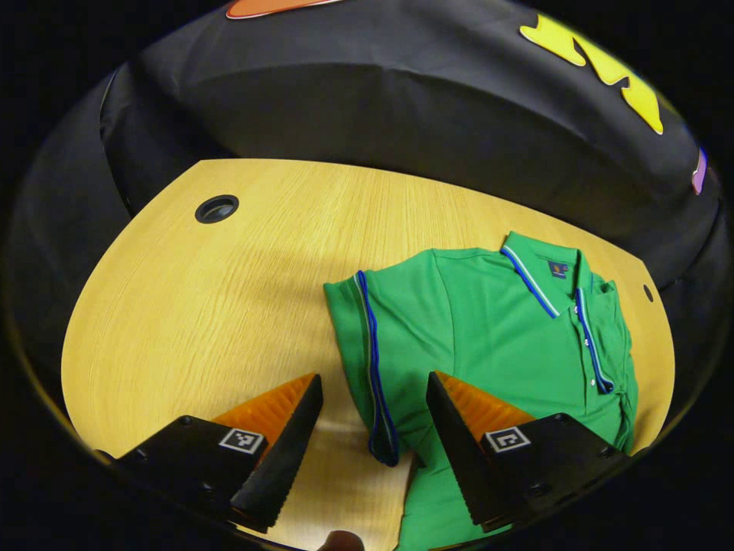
Taking 64 mm as the threshold, is the wooden table at 198,306 beyond it from the camera? True or false?
Answer:
true
i need the depth for the spot at pixel 404,329
Answer:
171 mm
Which of the two, the spot at pixel 557,150 or the spot at pixel 452,341, is further from the camera?
Answer:
the spot at pixel 557,150
